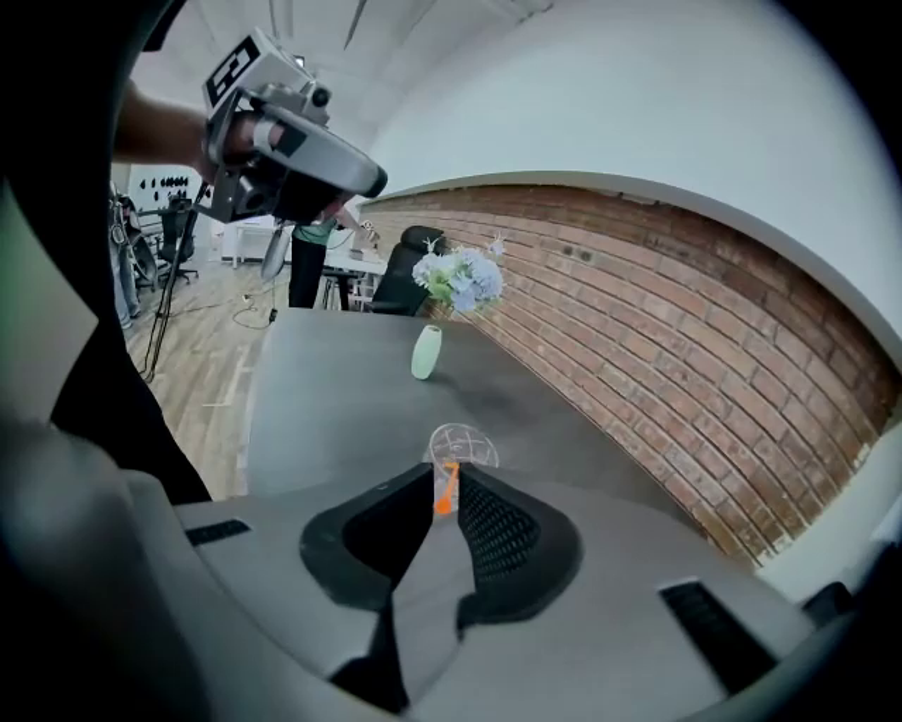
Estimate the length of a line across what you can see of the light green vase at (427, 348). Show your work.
Real size ≈ 12.9 cm
Opposite edges: (417, 378), (435, 325)
Apparent size = √((435 − 417)² + (378 − 325)²) = 56 px
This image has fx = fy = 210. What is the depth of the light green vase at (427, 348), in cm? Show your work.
Distance from the camera = focal length × real size ÷ apparent size = 210 × 12.9 ÷ 56 = 48.4 cm
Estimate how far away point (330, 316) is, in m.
0.616
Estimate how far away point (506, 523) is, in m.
0.066
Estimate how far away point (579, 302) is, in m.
0.619
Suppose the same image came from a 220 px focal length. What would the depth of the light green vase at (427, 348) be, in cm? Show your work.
Distance from the camera = focal length × real size ÷ apparent size = 220 × 12.9 ÷ 56 = 50.7 cm
